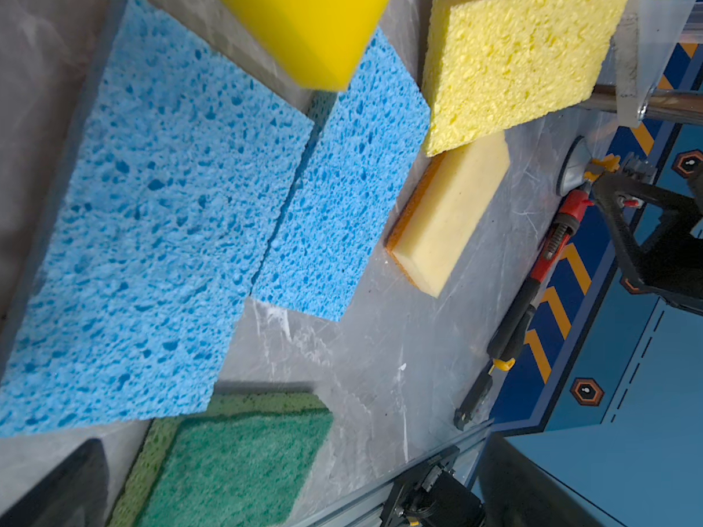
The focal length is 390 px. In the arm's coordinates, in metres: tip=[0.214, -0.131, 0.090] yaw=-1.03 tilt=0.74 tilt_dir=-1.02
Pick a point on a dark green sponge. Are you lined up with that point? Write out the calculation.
Dark green sponge: at (222, 468)
Spot straight below the gripper: (165, 329)
Gap right in the picture: about 0.014 m
Gap up in the picture: about -0.080 m
Picture right, in the arm's axes = (cos(yaw), sin(yaw)) = (cos(-1.03), sin(-1.03)) = (0.515, -0.857)
Picture up, in the arm's axes = (-sin(yaw), cos(yaw)) = (0.857, 0.515)
Move = gap right * picture right + gap up * picture up = 0.014 * (0.515, -0.857) + (-0.080) * (0.857, 0.515) = (-0.061, -0.053) m
New position = tip + move = (0.214, -0.131) + (-0.061, -0.053) = (0.153, -0.184) m
Length of the move = sqrt((-0.061)^2 + (-0.053)^2) = 0.081 m
Lined up (within 0.02 m)? 0.081 >= 0.02, so no
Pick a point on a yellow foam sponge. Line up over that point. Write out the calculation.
Yellow foam sponge: at (519, 33)
Spot straight below the gripper: (165, 329)
Gap right in the picture: about 0.192 m
Gap up in the picture: about 0.087 m
Picture right, in the arm's axes = (cos(yaw), sin(yaw)) = (cos(-1.03), sin(-1.03)) = (0.515, -0.857)
Picture up, in the arm's axes = (-sin(yaw), cos(yaw)) = (0.857, 0.515)
Move = gap right * picture right + gap up * picture up = 0.192 * (0.515, -0.857) + 0.087 * (0.857, 0.515) = (0.173, -0.120) m
New position = tip + move = (0.214, -0.131) + (0.173, -0.120) = (0.387, -0.251) m
Length of the move = sqrt(0.173^2 + (-0.120)^2) = 0.211 m
Already lined up (within 0.02 m)? 0.211 >= 0.02, so no
